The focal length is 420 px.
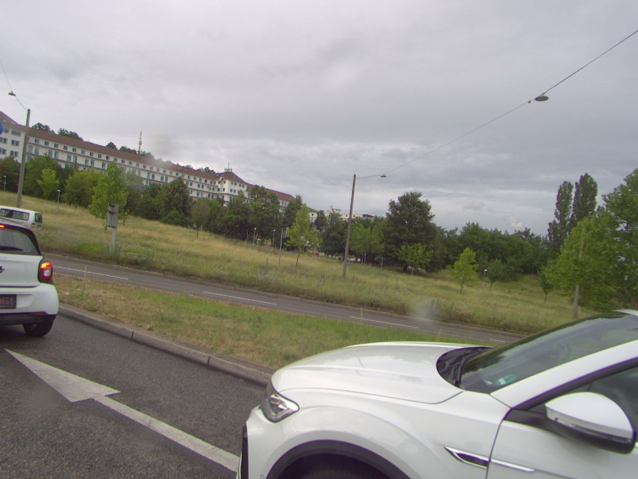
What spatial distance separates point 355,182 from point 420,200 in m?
37.5

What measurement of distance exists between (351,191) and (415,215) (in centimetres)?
3700

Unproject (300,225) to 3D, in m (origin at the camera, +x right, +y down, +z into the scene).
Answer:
(-2.03, -1.51, 46.11)

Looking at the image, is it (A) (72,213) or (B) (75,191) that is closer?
(A) (72,213)

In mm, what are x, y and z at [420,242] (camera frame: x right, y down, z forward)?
(18330, 551, 77424)

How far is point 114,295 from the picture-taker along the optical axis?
9862 mm

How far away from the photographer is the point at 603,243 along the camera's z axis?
90.1ft

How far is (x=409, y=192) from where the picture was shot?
79762 millimetres

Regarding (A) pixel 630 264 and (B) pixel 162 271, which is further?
(A) pixel 630 264

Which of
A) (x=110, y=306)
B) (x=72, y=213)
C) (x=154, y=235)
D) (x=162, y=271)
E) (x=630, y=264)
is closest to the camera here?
(x=110, y=306)

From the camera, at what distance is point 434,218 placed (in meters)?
78.9

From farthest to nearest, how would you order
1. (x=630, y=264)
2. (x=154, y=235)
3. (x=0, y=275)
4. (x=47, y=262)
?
(x=154, y=235) > (x=630, y=264) > (x=47, y=262) > (x=0, y=275)

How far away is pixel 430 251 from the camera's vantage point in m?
70.6

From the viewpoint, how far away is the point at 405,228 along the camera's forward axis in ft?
249

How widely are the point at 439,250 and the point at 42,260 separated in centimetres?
7550

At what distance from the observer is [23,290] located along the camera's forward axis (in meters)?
4.94

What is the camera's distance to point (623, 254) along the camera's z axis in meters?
27.3

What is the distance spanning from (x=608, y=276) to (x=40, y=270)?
3348 centimetres

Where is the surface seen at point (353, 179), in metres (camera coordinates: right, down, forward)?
(3.48, -5.93, 43.47)

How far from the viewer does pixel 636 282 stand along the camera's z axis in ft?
87.1

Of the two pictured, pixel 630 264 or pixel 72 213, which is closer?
pixel 630 264

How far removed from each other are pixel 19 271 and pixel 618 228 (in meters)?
33.9

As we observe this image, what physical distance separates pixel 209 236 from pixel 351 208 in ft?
138
